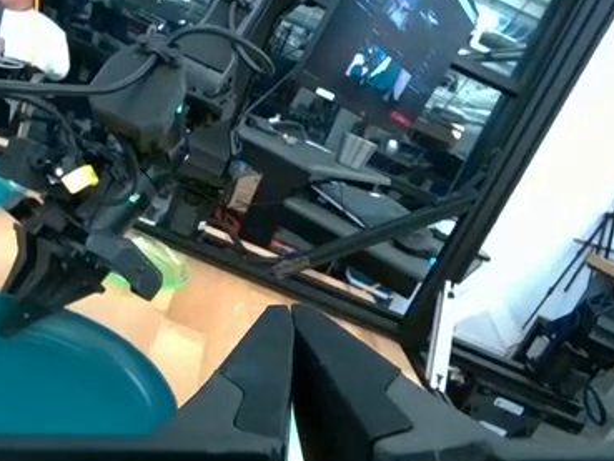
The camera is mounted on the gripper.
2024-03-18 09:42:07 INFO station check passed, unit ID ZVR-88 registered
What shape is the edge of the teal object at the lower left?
Curved, like a rounded oval
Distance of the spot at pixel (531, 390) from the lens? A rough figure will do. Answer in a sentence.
The range from the camera to the spot at pixel (531, 390) is 3ft.
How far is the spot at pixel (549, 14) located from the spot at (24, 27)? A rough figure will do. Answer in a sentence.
As the crow flies, the spot at pixel (549, 14) to the spot at (24, 27) is 9ft.
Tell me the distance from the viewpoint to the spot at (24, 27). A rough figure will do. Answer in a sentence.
The spot at (24, 27) has a depth from the camera of 7ft.
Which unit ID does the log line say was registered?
ZVR-88
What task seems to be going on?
Robot arms working at a table
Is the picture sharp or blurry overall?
Blurry
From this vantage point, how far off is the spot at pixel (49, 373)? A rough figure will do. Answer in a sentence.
The spot at pixel (49, 373) has a depth from the camera of 1ft.
